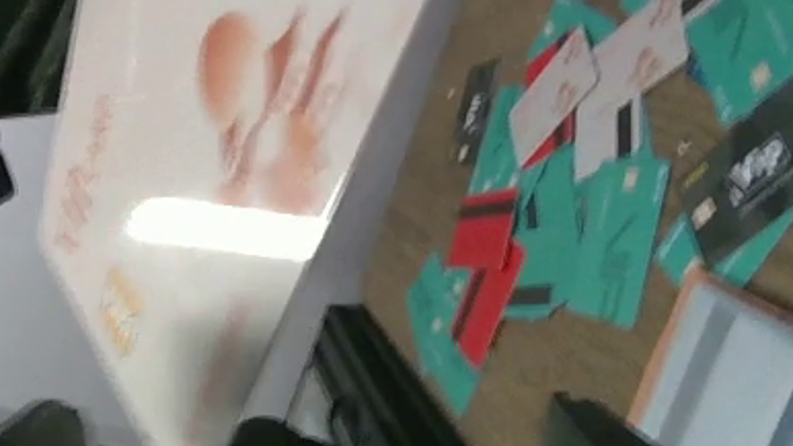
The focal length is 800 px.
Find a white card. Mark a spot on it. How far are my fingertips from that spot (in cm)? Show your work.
Where the fingertips would meet: at (315, 445), depth ≈ 9.5 cm
White card: at (568, 79), depth ≈ 51.1 cm
Forward = object depth − fingertip depth = 51.1 − 9.5 = 41.6 cm
Right of the fingertips ≈ 16.8 cm
Down from the fingertips ≈ -8.3 cm
Distance = √(forward² + right² + down²) = √(41.6² + 16.8² + (-8.3)²) = 45.6 cm
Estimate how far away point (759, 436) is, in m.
0.295
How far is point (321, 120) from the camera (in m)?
0.076
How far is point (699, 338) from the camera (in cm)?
33.4
